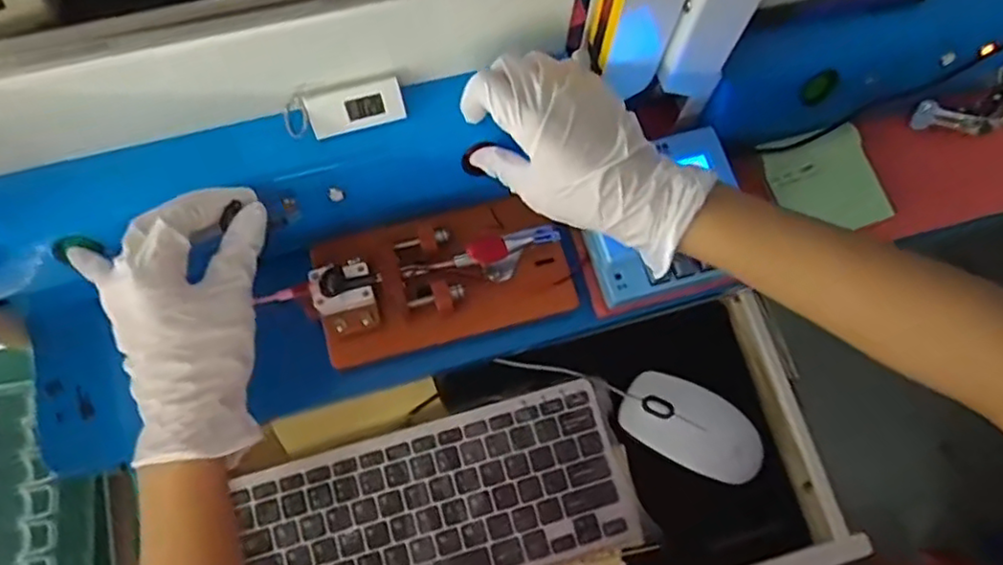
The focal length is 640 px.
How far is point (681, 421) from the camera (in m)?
0.45
